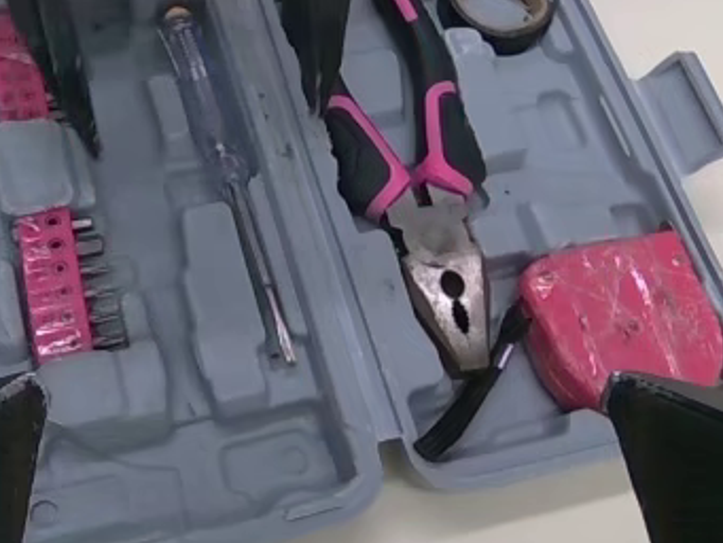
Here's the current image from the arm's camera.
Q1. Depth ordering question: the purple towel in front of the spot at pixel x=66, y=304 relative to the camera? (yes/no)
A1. I can't find the purple towel in this picture.

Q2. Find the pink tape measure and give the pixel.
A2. x=630, y=319

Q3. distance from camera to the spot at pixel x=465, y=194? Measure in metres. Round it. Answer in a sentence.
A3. The scene depth at the spot at pixel x=465, y=194 is 0.27 m.

